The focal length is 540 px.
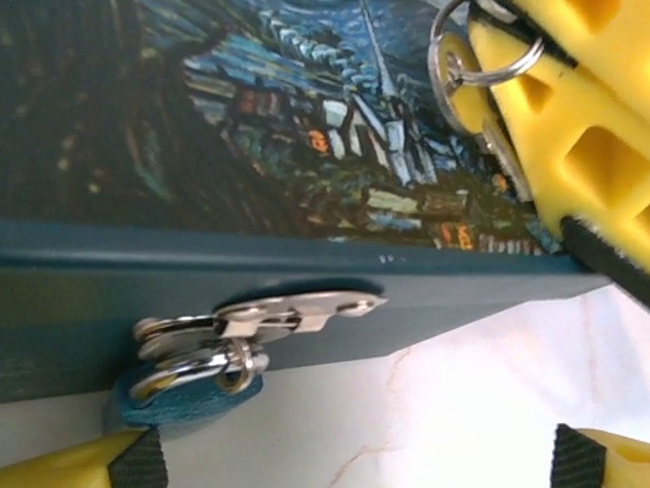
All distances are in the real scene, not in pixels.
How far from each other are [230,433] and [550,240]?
80 millimetres

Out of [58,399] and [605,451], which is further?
[58,399]

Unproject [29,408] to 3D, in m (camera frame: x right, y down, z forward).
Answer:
(-0.053, 0.030, 0.099)

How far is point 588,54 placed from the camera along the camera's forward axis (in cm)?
6.2

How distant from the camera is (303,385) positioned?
137 millimetres

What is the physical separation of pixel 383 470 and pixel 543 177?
96 mm

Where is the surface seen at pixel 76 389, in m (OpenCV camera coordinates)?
(-0.045, 0.026, 0.099)

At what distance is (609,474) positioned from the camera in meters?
0.07

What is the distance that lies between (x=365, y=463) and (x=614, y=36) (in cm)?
11.5

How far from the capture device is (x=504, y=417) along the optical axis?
180 mm

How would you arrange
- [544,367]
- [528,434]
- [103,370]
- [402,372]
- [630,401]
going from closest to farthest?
[103,370]
[402,372]
[528,434]
[544,367]
[630,401]

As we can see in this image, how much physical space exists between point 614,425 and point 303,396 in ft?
0.53

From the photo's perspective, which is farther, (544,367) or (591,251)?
(544,367)

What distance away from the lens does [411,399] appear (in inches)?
6.19

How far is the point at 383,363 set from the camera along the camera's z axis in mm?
156

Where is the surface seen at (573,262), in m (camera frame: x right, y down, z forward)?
(0.038, 0.003, 0.082)

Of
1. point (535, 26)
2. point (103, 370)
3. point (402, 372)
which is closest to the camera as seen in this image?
point (535, 26)

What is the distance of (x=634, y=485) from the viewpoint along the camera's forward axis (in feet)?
0.22

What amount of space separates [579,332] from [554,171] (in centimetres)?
18.5

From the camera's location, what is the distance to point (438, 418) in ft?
0.53

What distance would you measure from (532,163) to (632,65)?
0.02 metres

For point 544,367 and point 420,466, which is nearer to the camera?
point 420,466

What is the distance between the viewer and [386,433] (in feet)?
0.48
